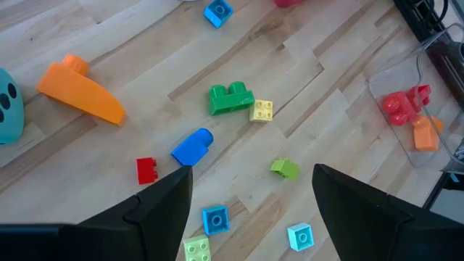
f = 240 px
the blue brick located at <216, 225> how wide
[1] 9 centimetres [2] 6 centimetres [3] 2 centimetres [4] 4 centimetres
Answer: [4]
Please compute the straight-line distance between the teal die located at <11, 105> and the green brick located at <284, 167>.
[1] 19 centimetres [2] 35 centimetres
Answer: [2]
Depth check: which is nearer the camera, the green brick located at <284, 167> or the teal die located at <11, 105>?
[1] the teal die [2] the green brick
Answer: [1]
